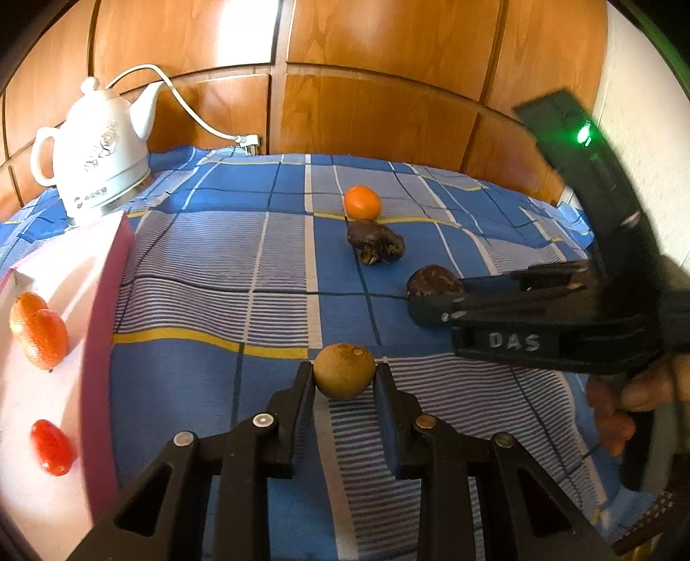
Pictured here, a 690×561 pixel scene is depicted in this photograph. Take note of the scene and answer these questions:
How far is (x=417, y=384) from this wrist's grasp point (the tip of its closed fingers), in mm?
44

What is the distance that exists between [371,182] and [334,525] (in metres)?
0.35

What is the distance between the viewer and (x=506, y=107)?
357 millimetres

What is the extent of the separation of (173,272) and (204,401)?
0.344 ft

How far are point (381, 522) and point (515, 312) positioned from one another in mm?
100

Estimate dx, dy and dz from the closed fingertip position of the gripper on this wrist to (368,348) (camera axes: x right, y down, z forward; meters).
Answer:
(0.015, -0.007, 0.021)

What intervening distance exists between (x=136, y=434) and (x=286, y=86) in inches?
18.78

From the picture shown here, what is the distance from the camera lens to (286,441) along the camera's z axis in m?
0.07

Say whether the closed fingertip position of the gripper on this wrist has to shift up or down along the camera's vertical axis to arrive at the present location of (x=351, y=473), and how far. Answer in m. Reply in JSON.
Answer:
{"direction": "down", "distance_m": 0.039}

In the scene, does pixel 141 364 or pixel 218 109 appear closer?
pixel 141 364

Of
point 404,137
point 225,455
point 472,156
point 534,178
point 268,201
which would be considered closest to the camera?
point 225,455

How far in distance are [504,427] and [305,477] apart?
0.11 m

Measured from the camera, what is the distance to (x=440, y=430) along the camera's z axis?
7.1 cm

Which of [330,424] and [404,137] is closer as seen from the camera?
[330,424]

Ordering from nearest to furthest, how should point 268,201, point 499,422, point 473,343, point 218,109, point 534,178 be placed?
1. point 473,343
2. point 499,422
3. point 268,201
4. point 218,109
5. point 534,178

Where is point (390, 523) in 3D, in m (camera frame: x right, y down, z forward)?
(0.020, 0.092, 0.080)

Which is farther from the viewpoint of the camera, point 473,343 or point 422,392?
point 422,392

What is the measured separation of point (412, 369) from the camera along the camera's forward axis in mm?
145

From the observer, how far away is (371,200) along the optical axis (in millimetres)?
242

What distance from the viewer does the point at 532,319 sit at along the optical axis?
7.4 cm

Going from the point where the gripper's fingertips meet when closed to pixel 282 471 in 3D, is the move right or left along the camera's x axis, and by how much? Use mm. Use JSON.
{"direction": "left", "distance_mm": 17}

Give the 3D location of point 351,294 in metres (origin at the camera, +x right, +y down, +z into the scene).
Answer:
(0.006, -0.004, 0.181)

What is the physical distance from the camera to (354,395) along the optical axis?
110 mm

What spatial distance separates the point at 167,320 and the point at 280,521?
121mm

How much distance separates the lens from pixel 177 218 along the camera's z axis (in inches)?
8.37

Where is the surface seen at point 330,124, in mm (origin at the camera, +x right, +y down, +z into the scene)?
(-21, -304, 383)

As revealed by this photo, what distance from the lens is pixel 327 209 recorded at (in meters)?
0.26
